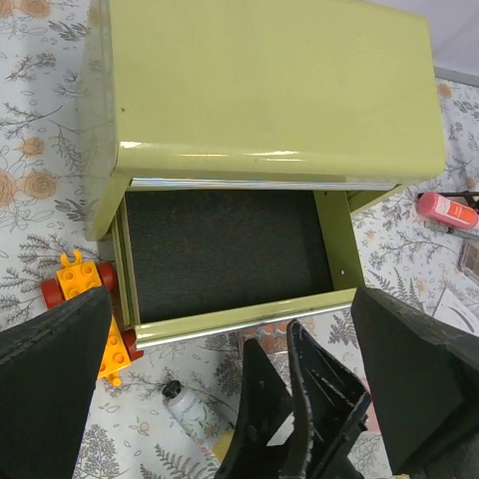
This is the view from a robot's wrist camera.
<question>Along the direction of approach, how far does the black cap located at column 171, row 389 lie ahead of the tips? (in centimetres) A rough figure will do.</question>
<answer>About 6 cm</answer>
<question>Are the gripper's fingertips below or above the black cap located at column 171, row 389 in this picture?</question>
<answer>Above</answer>
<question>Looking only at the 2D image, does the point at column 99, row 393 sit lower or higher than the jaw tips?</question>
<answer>Lower</answer>
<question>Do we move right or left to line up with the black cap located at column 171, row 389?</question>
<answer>Left</answer>
